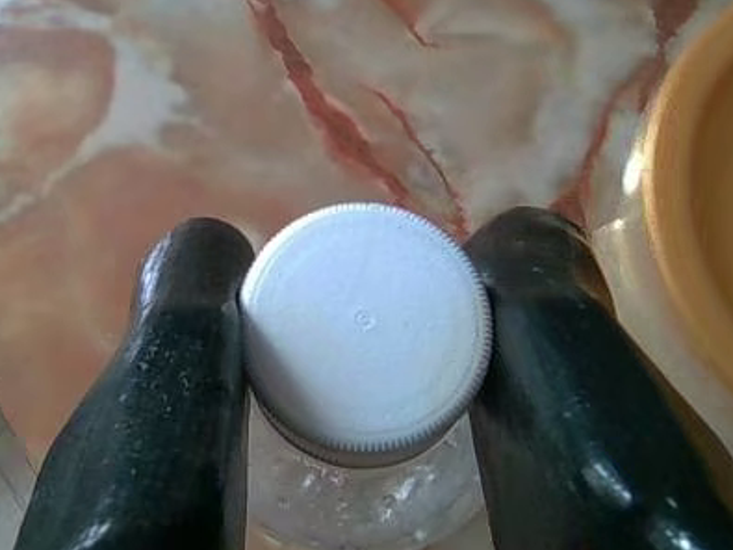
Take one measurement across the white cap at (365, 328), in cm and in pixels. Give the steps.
True size ≈ 2.9 cm
Edge pixels: (365, 205), (365, 465)
Apparent size = 465 − 205 = 260 px
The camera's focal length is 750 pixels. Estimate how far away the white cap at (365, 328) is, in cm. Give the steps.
Distance = focal length × true size ÷ apparent size = 750 × 2.9 ÷ 260 = 8.4 cm
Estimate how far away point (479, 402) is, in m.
0.086
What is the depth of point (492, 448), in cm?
8.2
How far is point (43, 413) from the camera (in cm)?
22.6
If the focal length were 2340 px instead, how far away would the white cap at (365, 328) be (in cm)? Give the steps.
Distance = focal length × true size ÷ apparent size = 2340 × 2.9 ÷ 260 = 26.1 cm
